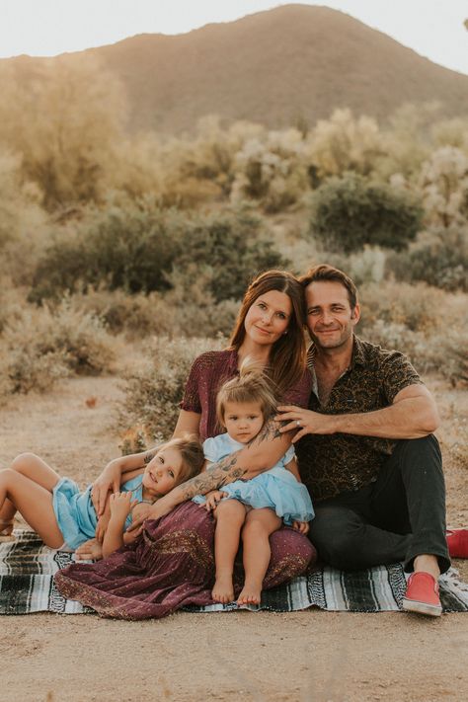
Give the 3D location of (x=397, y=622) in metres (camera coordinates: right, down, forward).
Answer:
(0.71, 1.19, 3.71)

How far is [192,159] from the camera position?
32.2 meters

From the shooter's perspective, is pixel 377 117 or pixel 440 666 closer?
pixel 440 666

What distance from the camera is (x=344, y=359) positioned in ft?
14.8

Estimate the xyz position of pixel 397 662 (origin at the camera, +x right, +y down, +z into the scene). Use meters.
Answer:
(0.63, 1.20, 3.28)

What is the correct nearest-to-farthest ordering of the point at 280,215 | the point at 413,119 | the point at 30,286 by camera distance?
1. the point at 30,286
2. the point at 280,215
3. the point at 413,119

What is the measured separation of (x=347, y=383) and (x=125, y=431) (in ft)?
10.4

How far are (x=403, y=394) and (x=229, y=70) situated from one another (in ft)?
223

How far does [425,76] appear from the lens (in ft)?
230

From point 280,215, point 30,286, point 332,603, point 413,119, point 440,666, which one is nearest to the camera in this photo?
point 440,666

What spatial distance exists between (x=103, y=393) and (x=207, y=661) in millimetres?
6292

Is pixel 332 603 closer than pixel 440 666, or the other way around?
pixel 440 666

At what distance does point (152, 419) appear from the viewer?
7.54 m

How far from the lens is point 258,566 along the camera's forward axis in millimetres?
3900

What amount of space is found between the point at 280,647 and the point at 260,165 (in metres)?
28.4

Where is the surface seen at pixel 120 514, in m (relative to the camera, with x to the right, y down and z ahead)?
(-0.57, 0.83, 4.29)

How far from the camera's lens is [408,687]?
3.07 meters

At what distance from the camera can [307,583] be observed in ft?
13.6

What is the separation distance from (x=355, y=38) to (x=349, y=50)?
411cm

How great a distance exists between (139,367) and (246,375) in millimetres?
4343

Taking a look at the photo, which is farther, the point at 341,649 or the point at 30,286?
the point at 30,286

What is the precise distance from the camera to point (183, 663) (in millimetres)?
3270

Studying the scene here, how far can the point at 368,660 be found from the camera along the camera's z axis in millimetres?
3305
